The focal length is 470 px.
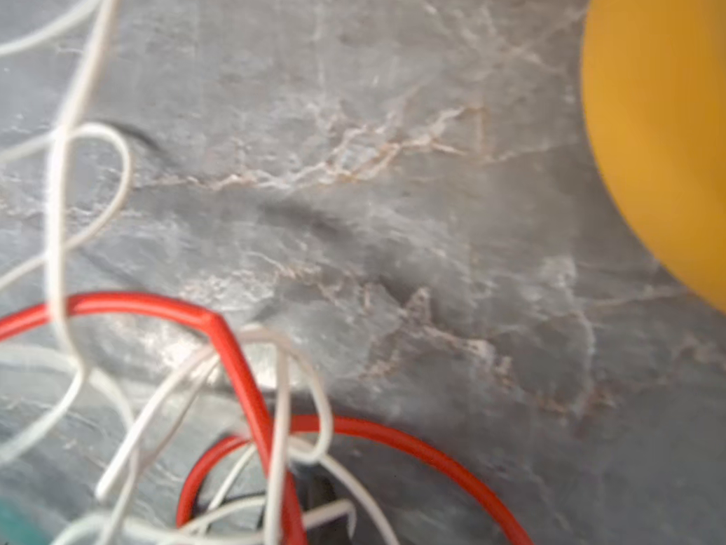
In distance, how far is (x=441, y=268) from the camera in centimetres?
9.2

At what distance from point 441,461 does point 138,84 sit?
9.5cm

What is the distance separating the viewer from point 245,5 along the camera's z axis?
9.0 cm

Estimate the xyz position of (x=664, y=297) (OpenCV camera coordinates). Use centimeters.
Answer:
(5.0, 0.3, 8.9)

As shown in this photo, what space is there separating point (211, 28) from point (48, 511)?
0.372 ft

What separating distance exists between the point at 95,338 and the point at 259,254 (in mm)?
45

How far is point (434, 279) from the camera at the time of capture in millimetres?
93

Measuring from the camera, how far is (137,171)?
97 millimetres

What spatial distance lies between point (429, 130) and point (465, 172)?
10 mm

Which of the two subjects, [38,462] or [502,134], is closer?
[502,134]

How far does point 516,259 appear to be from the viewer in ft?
0.297

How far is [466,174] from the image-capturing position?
3.53 inches

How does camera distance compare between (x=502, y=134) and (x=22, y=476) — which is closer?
(x=502, y=134)

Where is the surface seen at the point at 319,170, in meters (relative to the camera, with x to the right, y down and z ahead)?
(-0.009, -0.019, 0.092)

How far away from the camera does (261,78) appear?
9.2 cm

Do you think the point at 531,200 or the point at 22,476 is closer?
the point at 531,200

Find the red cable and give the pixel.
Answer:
(126,301)

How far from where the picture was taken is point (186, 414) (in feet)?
0.334
